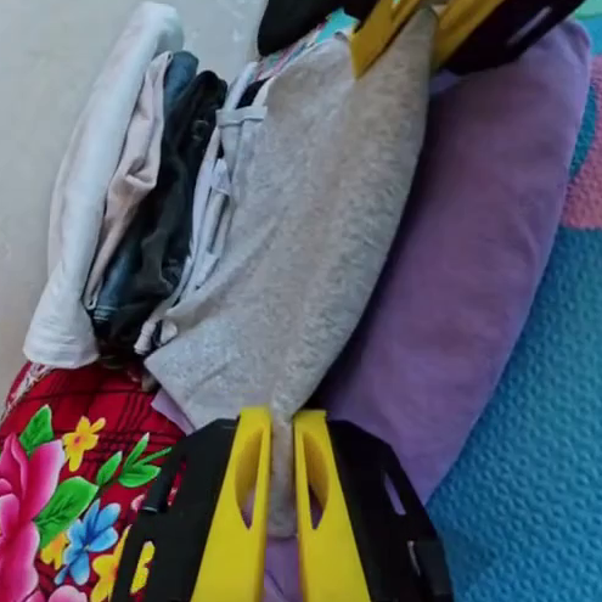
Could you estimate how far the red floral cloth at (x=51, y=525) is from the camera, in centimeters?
20.9 cm

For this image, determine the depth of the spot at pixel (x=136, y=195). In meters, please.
0.300 m

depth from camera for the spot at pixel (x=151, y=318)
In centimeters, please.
32.4 cm

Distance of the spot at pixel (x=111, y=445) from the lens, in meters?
0.277 m

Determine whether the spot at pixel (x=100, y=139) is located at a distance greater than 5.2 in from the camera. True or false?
true

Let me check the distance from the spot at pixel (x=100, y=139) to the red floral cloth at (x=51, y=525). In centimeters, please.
36.6 cm

